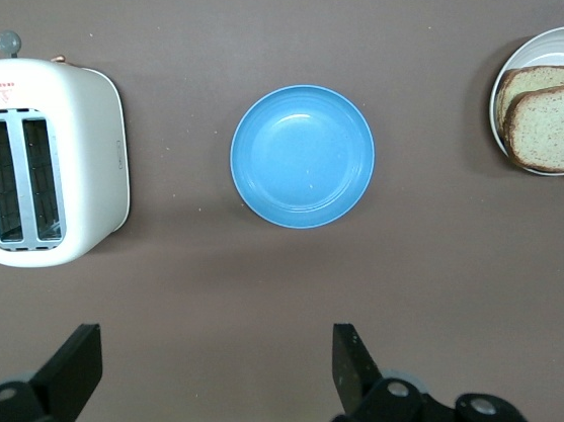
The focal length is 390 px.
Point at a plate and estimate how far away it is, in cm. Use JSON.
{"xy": [302, 146], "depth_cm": 55.2}
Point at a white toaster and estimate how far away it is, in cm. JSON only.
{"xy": [41, 128], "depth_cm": 41.8}
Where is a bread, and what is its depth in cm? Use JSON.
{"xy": [534, 125], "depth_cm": 51.0}
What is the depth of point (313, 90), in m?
0.527
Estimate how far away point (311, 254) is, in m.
0.584
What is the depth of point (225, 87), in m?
0.545
